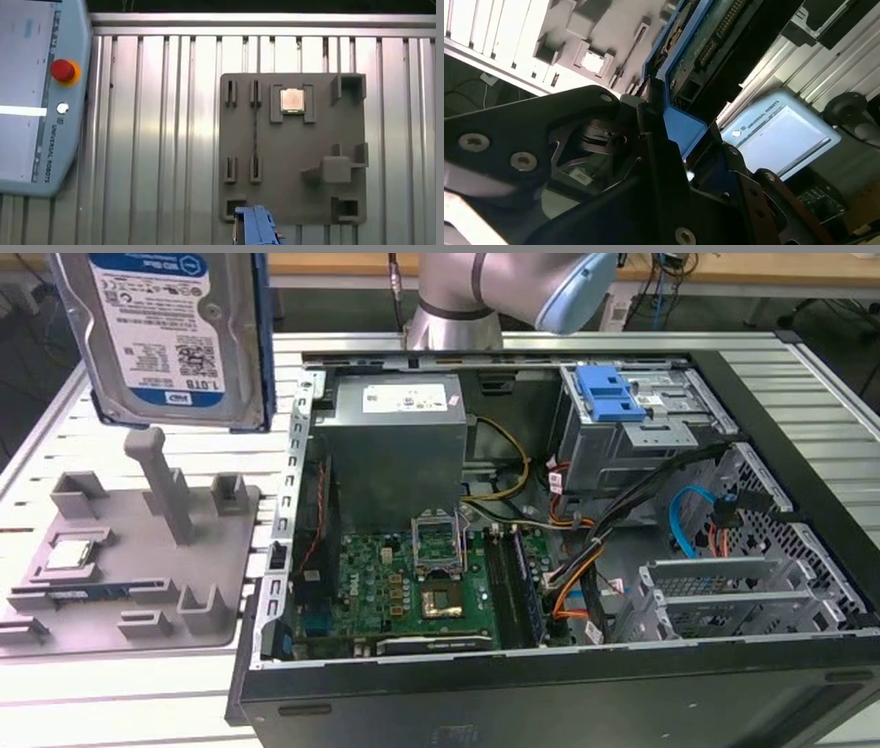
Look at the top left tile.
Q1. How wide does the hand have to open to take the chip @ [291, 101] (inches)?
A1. 1.2 in wide.

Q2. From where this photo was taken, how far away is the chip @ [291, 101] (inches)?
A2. Estimated at 19.8 in.

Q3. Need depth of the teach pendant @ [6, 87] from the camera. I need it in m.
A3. Depth: 0.502 m.

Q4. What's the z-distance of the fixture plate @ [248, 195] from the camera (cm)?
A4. Somewhere near 50.4 cm.

